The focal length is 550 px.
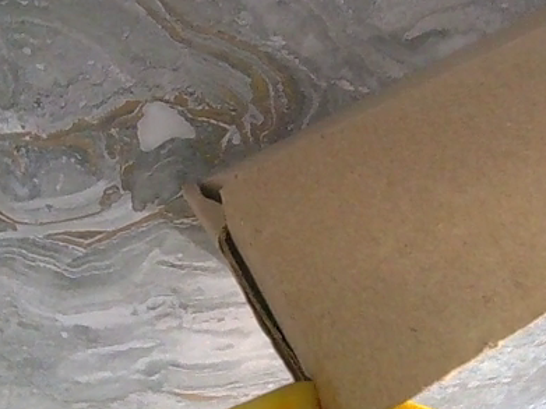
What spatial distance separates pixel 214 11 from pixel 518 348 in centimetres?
21.2

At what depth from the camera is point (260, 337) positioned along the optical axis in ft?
0.772

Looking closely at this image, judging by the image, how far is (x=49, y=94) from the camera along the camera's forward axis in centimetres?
20.8

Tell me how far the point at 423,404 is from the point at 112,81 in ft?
0.653

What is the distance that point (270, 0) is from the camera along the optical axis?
220mm

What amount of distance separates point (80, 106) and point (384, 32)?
12.7 centimetres

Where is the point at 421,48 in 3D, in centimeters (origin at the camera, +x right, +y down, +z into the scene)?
(6.5, -6.8, 23.5)

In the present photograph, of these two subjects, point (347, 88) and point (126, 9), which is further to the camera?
point (347, 88)

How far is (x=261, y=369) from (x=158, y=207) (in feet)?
0.271

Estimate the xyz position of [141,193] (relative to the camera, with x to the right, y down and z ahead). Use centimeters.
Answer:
(-5.1, -0.4, 21.9)

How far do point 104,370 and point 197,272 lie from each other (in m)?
0.054

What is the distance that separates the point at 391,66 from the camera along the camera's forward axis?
233 millimetres

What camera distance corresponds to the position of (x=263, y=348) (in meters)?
0.236

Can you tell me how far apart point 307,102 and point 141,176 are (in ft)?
0.241

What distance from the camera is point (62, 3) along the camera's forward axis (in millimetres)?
205

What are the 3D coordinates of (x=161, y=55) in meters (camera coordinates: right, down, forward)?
(-0.043, -0.058, 0.214)

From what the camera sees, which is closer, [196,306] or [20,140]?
[20,140]

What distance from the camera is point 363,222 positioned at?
0.275ft

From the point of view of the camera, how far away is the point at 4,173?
208 mm

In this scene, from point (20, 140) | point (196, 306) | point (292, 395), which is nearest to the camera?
point (292, 395)

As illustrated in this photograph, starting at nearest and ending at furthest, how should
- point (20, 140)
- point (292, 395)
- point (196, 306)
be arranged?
point (292, 395), point (20, 140), point (196, 306)

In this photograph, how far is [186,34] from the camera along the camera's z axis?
0.215 m
